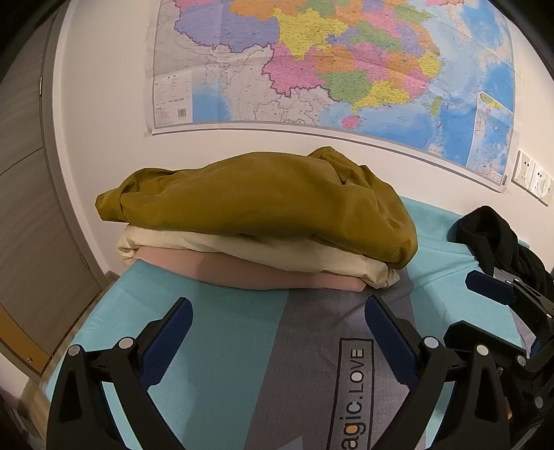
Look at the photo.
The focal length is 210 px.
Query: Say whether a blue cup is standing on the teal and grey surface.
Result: No, there is no blue cup on the surface.
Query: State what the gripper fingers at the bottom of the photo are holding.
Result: The gripper fingers aren't holding anything.
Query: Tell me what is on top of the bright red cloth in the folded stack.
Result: There is no bright red cloth in the stack; its layers are mustard-brown, cream and dusty pink.
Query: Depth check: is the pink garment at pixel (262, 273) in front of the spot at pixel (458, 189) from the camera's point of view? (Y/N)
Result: Y.
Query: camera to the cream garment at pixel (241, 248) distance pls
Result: About 0.234m from the camera.
